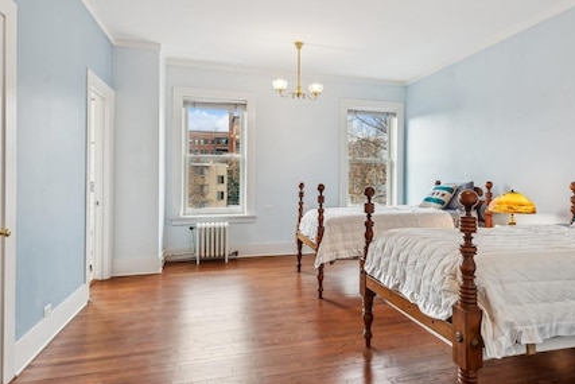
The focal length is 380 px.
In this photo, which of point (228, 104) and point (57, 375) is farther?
point (228, 104)

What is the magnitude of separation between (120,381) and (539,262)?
95.9 inches

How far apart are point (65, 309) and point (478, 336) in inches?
124

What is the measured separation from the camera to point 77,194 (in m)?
3.56

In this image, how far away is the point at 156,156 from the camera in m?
4.82

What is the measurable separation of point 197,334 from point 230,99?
3.59 meters

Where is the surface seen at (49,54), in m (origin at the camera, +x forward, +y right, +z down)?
(2.90, -1.71, -1.00)

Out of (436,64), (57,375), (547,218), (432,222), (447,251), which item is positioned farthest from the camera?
(436,64)

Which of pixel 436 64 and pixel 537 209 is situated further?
pixel 436 64

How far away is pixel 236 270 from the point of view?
5010 mm

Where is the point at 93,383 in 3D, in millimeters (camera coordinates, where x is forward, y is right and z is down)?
(2396, -1128, 1124)

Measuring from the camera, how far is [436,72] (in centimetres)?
537

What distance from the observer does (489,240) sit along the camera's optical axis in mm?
2296

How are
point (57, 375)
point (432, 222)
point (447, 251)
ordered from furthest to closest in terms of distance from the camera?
point (432, 222), point (57, 375), point (447, 251)

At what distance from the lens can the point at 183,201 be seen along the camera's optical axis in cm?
564

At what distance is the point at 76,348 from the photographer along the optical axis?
288 cm

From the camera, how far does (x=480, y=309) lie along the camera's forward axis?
5.44 feet

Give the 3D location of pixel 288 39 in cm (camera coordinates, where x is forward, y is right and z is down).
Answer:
(441, 3, -180)

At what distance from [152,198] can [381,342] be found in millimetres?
3262

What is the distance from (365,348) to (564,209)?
7.68 feet

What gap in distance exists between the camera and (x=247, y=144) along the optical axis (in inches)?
226

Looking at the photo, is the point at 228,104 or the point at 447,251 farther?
the point at 228,104

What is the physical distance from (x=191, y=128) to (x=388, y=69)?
3.05 metres
